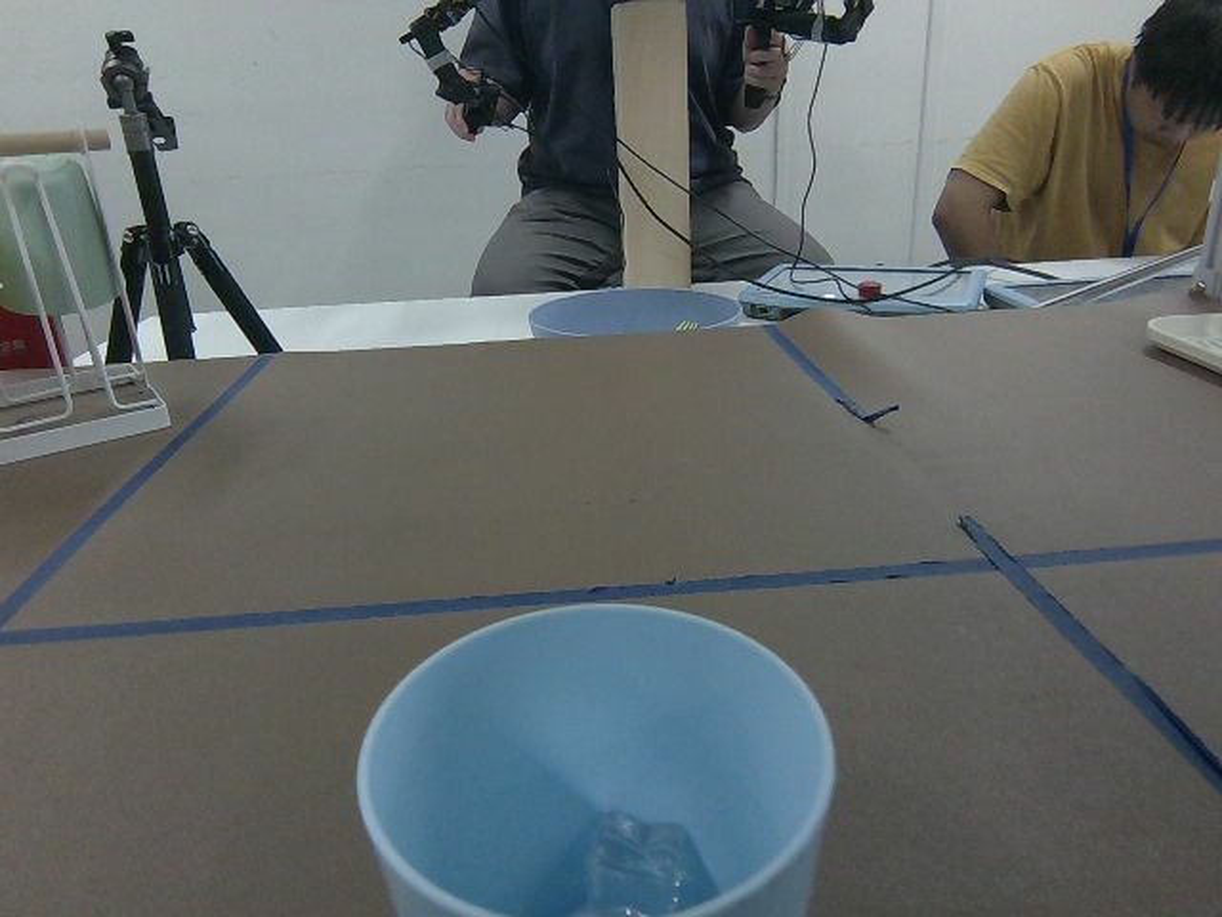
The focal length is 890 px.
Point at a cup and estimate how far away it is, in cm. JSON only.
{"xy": [558, 717], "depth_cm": 18.3}
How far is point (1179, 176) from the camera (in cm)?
153.5
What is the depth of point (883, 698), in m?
0.284
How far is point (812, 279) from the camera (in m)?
1.196
